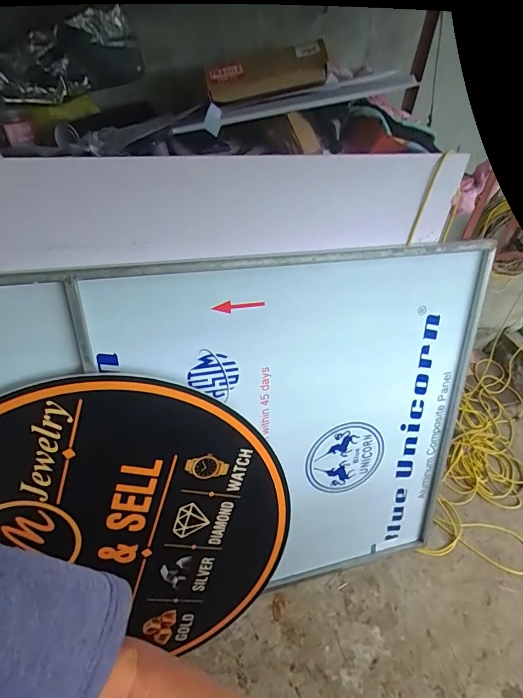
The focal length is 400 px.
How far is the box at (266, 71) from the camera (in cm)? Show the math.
Endpoints: (206, 85), (328, 61)
Actual size: about 28.7 cm
Apparent size = sqrt((328 - 206)^2 + (85 - 61)^2) = 124 px
Depth = focal length * actual size / apparent size = 400 * 28.7 / 124 = 92.6 cm
